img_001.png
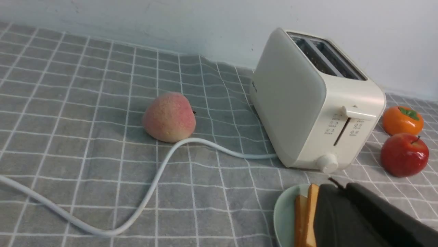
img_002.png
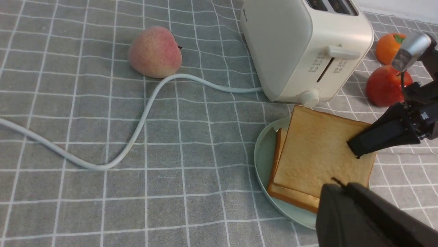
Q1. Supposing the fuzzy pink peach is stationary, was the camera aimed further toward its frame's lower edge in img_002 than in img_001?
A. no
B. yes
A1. B

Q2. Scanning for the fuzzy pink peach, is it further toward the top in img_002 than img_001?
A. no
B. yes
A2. B

